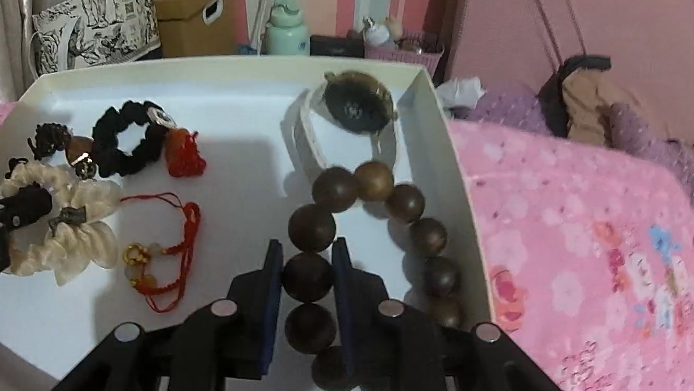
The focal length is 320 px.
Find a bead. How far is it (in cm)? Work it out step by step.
Position in the image: (407, 203)
Edges: (397, 219), (416, 187)
Size in the image = √((416 - 397)² + (219 - 187)²) = 37 px
Actual size ≈ 1.7 cm
Distance = focal length × actual size / size in the image = 320 × 1.7 / 37 = 14.7 cm
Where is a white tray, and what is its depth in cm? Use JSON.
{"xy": [239, 137], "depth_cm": 20.2}
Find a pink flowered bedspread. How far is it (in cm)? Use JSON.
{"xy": [566, 236], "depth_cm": 14.2}
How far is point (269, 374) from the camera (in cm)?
11.4
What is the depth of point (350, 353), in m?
0.064
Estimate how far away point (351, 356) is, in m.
0.063
